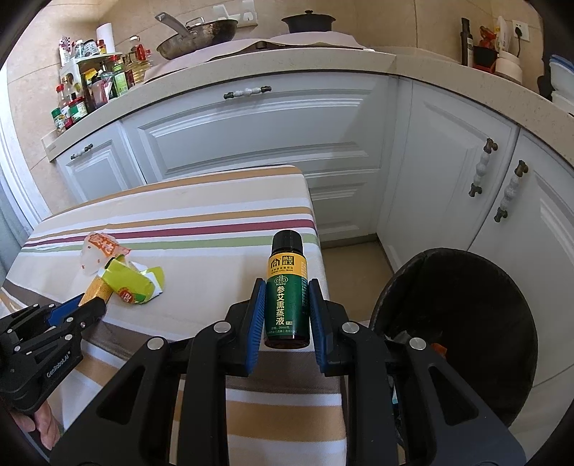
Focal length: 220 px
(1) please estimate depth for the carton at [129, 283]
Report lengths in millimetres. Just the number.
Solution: 147
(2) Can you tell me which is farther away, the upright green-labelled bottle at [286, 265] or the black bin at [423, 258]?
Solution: black bin
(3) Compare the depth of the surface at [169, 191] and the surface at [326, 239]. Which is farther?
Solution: surface at [326, 239]
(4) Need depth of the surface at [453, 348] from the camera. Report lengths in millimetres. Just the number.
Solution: 260
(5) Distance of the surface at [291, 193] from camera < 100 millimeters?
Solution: No
